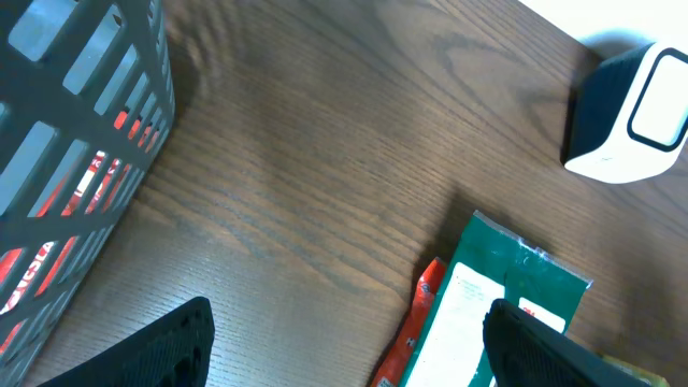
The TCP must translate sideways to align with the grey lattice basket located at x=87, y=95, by 0.072 m to the left.
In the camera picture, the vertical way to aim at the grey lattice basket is up.
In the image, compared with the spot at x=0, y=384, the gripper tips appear higher.
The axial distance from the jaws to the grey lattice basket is 0.028 m.
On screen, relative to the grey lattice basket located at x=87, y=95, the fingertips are lower.
